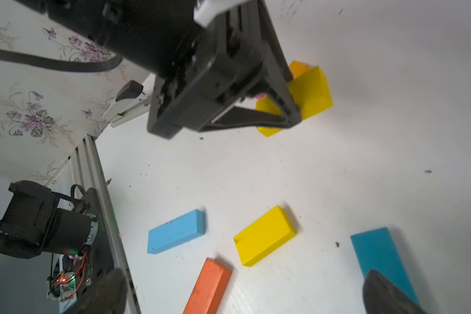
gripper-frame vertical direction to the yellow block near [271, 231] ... down
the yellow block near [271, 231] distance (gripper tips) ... 15 cm
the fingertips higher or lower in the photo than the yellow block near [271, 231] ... lower
